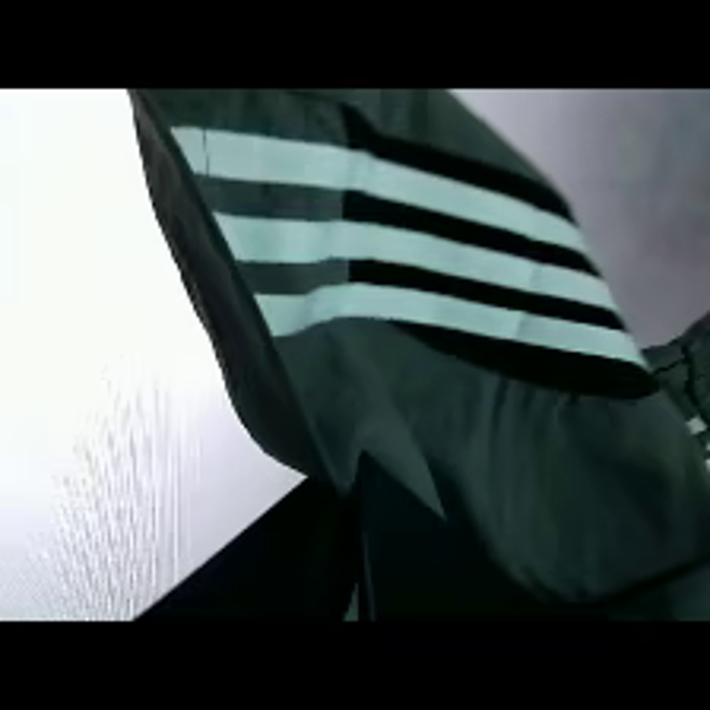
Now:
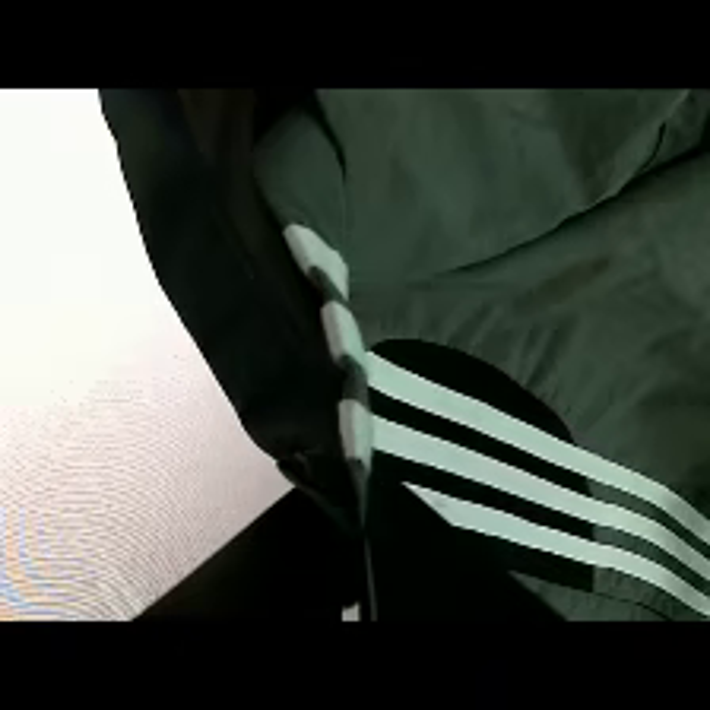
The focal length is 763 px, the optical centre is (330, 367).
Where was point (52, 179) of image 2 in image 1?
out of view
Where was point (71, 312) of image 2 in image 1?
out of view
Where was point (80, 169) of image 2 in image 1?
out of view
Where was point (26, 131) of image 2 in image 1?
out of view
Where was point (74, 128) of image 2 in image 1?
out of view
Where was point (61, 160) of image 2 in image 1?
out of view
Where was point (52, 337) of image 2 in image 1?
out of view
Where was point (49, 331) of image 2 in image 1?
out of view
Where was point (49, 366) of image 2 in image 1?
out of view
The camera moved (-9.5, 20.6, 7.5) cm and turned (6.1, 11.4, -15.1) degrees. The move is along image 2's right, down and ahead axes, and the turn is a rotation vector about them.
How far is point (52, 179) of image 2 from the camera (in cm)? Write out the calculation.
Match in image 1: out of view, so can't triangulate
Depth ≈ 17.4 cm
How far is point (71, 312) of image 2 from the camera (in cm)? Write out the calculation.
Match in image 1: out of view, so can't triangulate
Depth ≈ 18.3 cm
